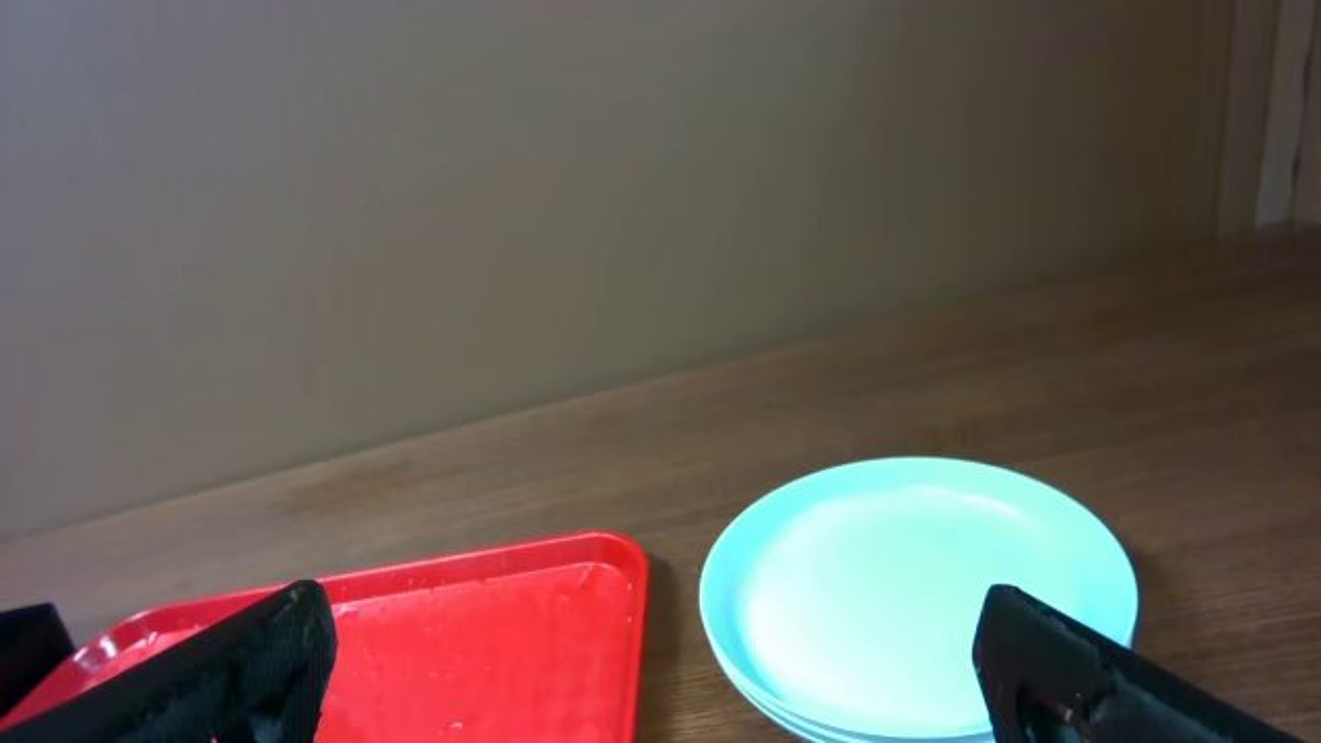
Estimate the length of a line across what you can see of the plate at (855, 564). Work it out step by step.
True size ≈ 18.3 cm
Edge pixels: (700, 599), (1136, 599)
Size in the image = 1136 - 700 = 436 px
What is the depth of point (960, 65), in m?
0.556
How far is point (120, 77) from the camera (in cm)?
53.7
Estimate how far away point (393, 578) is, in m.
0.435
